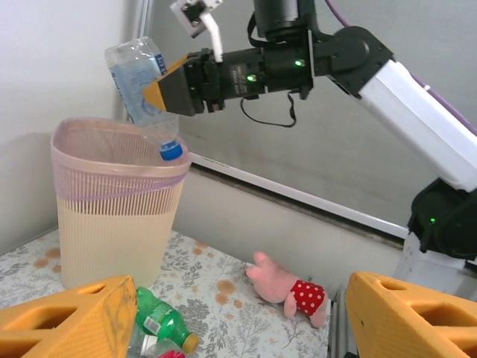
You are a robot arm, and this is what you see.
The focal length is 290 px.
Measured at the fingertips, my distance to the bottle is 13.0 inches.
